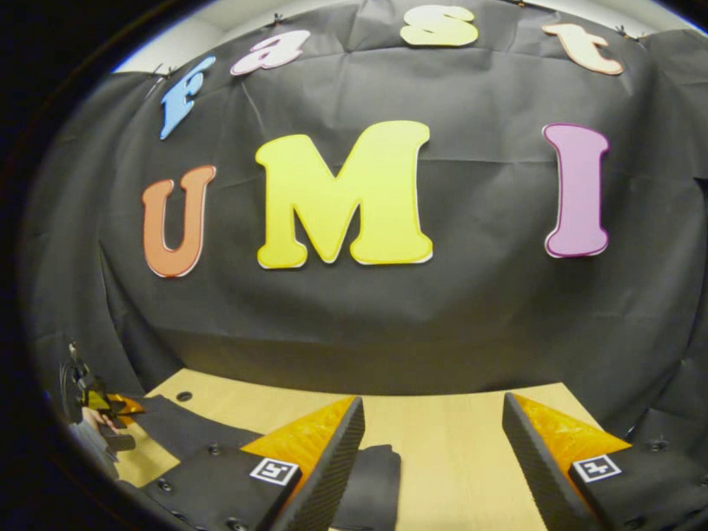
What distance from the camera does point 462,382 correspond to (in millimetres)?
597

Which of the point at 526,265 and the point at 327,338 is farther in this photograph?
the point at 327,338

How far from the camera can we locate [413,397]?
635 millimetres

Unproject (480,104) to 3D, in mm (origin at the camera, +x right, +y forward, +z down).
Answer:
(244, 477, -415)

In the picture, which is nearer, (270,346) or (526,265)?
(526,265)

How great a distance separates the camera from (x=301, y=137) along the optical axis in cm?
56.9

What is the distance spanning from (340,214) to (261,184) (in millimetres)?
217

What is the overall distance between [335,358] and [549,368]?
0.54 metres

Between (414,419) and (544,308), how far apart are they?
0.42 meters

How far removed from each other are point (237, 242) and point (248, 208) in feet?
0.31

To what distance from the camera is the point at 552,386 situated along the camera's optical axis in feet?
1.75

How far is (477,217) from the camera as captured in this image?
1.665 ft

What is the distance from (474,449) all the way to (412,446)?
0.425 feet

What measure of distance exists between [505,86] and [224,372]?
115.1cm

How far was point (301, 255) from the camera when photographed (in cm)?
60.4

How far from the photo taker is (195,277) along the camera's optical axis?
0.68m

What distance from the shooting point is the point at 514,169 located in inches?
18.46

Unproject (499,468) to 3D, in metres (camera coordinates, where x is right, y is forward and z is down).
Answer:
(0.228, 0.322, 0.417)

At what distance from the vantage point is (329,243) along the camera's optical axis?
1.919 feet

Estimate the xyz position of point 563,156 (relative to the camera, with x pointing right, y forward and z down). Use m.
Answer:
(0.396, 0.406, -0.267)

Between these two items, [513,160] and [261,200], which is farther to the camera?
[261,200]
